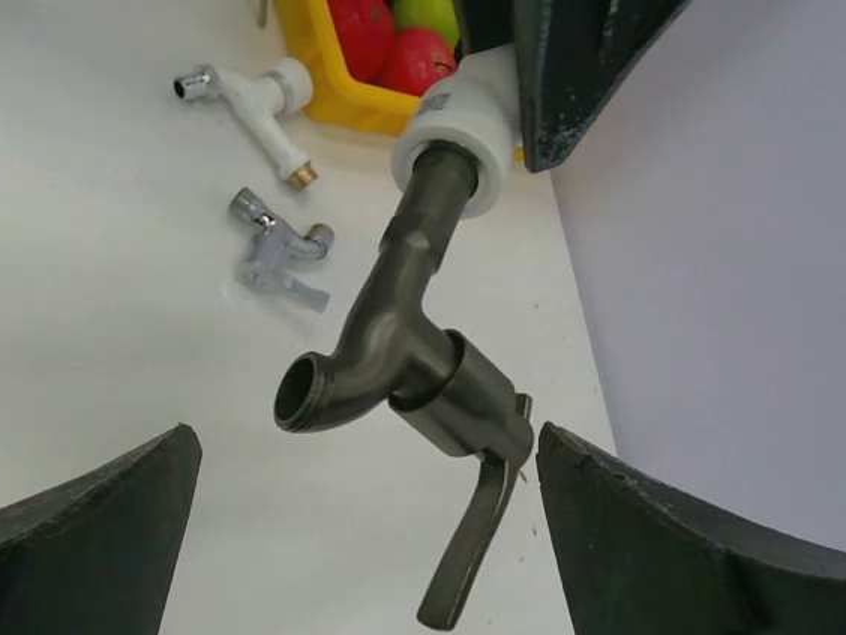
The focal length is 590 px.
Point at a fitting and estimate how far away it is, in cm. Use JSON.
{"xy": [461, 132], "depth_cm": 17.4}
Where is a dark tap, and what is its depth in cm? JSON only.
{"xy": [405, 346], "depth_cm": 13.4}
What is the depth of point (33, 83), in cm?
34.8
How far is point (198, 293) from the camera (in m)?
0.385
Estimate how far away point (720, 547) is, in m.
0.077
